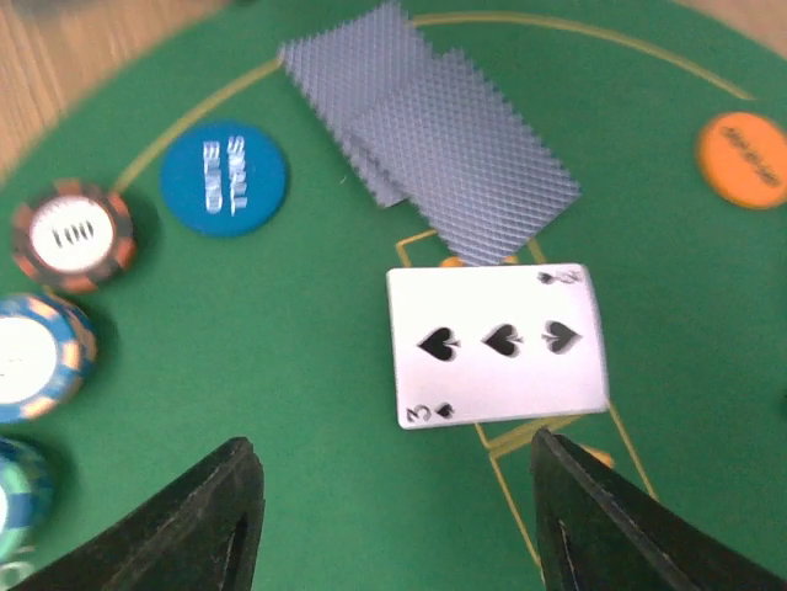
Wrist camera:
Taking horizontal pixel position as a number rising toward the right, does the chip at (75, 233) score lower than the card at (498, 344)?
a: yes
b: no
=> a
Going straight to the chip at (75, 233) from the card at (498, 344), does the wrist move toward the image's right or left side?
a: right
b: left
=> b
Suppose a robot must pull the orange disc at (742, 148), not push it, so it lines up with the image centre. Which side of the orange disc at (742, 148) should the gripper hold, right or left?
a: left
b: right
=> a
